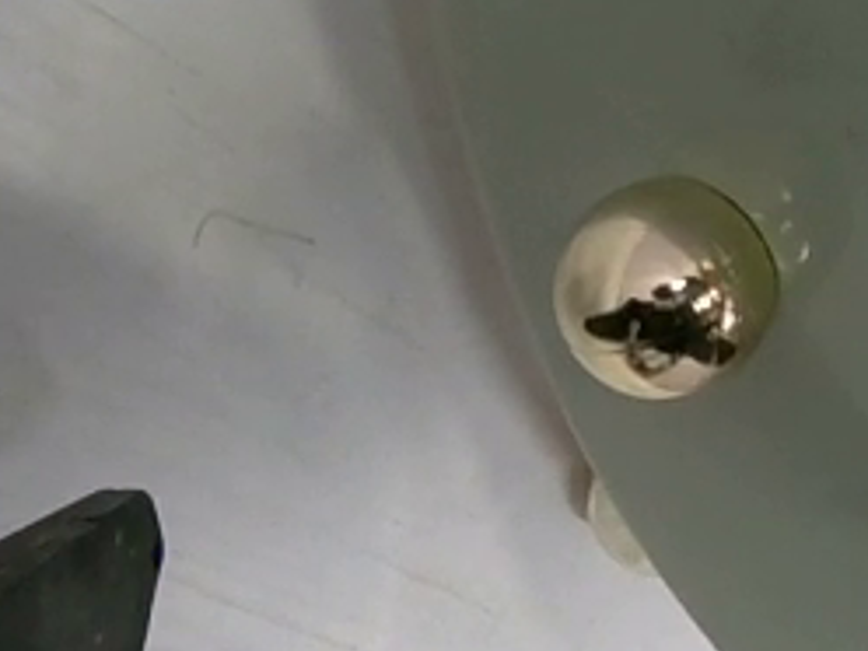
How wide should I open the fingers to get around the small shiny round knob seen at [666, 281]? Answer: 2.2 cm or so.
Looking at this photo, what's the depth of the small shiny round knob seen at [666, 281]? Answer: I'd say 13.3 cm.
